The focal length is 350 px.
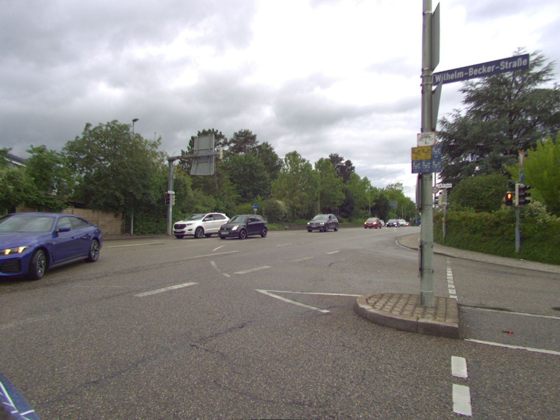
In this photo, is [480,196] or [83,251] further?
[480,196]

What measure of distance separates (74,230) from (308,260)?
6933 mm

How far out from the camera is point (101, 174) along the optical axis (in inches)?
982

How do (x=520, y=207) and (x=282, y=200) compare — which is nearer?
(x=520, y=207)

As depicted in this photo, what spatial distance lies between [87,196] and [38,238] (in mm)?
19119

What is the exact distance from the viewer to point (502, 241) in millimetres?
15081

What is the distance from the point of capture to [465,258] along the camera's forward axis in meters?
13.7

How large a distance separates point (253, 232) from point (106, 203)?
37.4ft

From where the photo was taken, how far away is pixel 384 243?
19.2 m

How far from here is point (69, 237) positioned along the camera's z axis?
925 cm

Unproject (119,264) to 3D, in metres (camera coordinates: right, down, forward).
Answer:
(-4.53, 1.48, 9.77)

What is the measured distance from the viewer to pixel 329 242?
18.6m

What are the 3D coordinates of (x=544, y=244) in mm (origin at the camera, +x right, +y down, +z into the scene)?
(10389, 1319, 13882)

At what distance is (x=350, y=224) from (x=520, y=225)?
180 ft

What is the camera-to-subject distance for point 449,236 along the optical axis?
18.3 meters

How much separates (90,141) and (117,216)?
5486 mm

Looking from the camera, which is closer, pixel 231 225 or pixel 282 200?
pixel 231 225

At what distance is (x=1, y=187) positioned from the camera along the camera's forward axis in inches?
710

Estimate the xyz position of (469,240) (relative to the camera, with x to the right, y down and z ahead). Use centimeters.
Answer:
(898, 139, 1670)

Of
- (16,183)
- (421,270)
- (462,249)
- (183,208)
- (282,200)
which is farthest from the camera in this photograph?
(282,200)

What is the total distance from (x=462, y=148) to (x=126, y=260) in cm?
2975

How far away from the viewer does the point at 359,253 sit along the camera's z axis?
13.7 meters

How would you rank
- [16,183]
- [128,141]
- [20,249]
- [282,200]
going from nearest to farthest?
[20,249]
[16,183]
[128,141]
[282,200]
